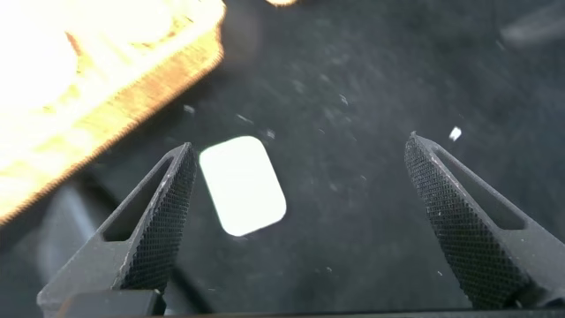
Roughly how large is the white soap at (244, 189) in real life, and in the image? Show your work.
Real span ≈ 9.0 cm
Opposite edges: (227, 141), (259, 228)
Span in the image = √((259 − 227)² + (228 − 141)²) = 93 px
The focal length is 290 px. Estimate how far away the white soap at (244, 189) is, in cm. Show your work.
Depth = focal length × real span / span in the image = 290 × 9.0 / 93 = 28.1 cm
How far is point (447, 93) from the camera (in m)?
0.372
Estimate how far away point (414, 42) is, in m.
0.390
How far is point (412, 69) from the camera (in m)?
0.374
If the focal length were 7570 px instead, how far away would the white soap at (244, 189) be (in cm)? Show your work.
Depth = focal length × real span / span in the image = 7570 × 9.0 / 93 = 732.6 cm
